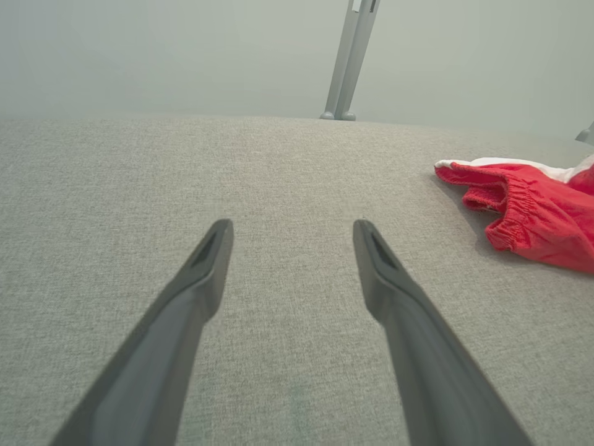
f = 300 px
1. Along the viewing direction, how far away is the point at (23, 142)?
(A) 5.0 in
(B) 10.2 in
(B) 10.2 in
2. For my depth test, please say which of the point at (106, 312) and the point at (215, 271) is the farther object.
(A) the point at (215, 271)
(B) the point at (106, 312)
(B) the point at (106, 312)
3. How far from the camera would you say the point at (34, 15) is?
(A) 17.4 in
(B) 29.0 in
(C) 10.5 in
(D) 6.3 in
(A) 17.4 in
